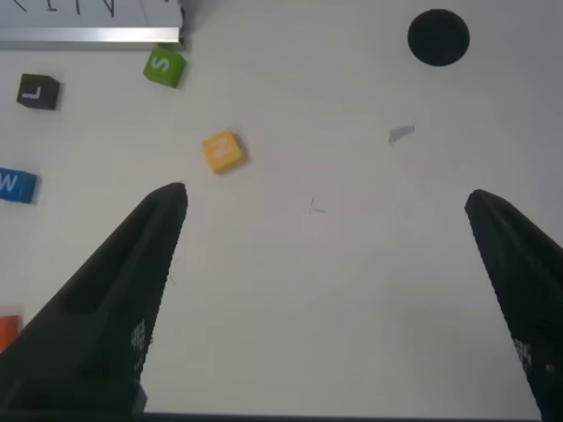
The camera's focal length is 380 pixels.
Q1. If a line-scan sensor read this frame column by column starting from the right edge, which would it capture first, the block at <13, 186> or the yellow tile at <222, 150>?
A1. the yellow tile

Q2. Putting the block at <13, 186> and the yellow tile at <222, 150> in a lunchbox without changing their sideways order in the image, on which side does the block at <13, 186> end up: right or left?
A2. left

